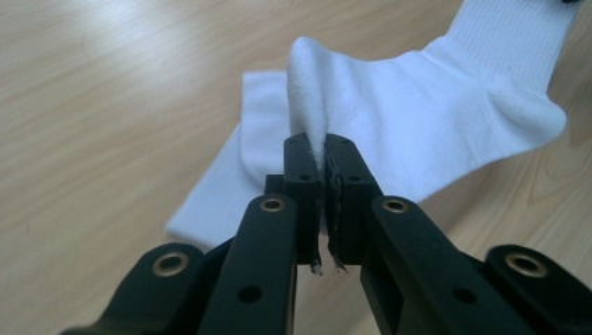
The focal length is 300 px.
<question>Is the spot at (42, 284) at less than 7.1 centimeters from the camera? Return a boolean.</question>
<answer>false</answer>
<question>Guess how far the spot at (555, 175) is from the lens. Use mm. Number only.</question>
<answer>222</answer>
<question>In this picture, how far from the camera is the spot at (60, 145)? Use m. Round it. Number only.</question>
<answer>0.23</answer>
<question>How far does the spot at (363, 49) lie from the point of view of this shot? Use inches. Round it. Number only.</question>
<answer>11</answer>
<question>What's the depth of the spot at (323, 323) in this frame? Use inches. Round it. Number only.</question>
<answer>7</answer>
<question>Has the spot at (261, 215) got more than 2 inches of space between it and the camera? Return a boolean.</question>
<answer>true</answer>
